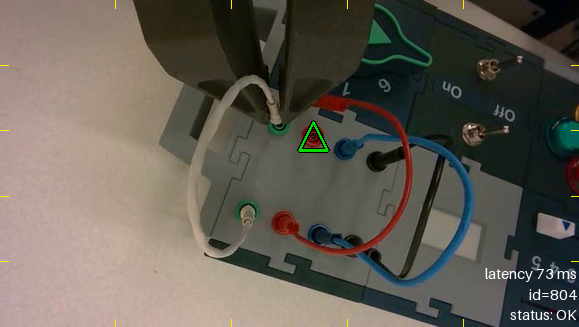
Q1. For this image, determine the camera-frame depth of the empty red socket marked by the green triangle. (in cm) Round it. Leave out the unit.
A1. 18

